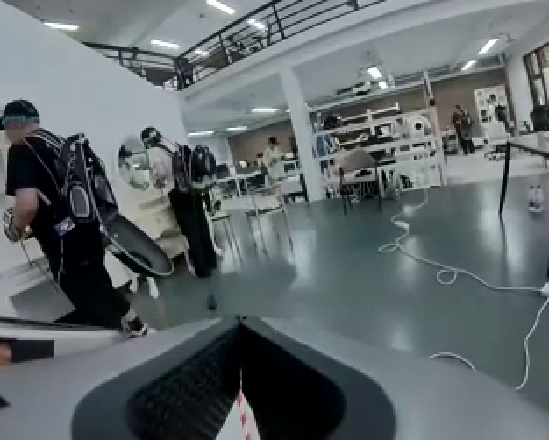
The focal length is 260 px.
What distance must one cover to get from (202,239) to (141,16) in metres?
6.808

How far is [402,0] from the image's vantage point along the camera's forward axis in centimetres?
306.4

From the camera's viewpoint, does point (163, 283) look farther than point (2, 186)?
Yes

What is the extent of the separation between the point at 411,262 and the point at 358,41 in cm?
361.8

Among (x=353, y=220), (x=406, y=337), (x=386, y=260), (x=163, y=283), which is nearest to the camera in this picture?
(x=406, y=337)

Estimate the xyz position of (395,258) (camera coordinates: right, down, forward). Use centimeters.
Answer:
(109.1, 35.7, 232.7)

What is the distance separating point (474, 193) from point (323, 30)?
344.4 cm

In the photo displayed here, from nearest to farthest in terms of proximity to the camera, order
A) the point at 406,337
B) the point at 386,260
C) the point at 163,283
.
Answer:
the point at 406,337
the point at 386,260
the point at 163,283

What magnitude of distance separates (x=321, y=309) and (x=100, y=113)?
293.6cm

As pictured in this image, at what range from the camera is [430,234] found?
2590 mm

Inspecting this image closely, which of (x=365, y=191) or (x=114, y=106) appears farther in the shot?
(x=365, y=191)

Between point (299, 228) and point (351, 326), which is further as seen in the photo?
point (299, 228)

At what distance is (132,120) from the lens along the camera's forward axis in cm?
280.7

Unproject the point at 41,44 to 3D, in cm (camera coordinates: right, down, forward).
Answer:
(-232.1, -174.0, 170.6)

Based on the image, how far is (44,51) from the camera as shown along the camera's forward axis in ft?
5.754

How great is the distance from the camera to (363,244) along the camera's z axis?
2797 mm

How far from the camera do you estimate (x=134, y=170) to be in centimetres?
280.0

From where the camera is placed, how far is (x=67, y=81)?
2.013m

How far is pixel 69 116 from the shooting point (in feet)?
6.729

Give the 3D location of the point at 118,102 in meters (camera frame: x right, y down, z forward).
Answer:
(-1.837, -1.382, 2.614)

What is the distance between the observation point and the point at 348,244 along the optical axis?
290.8 centimetres

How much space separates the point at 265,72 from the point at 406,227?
12.439ft

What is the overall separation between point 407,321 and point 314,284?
0.861 m
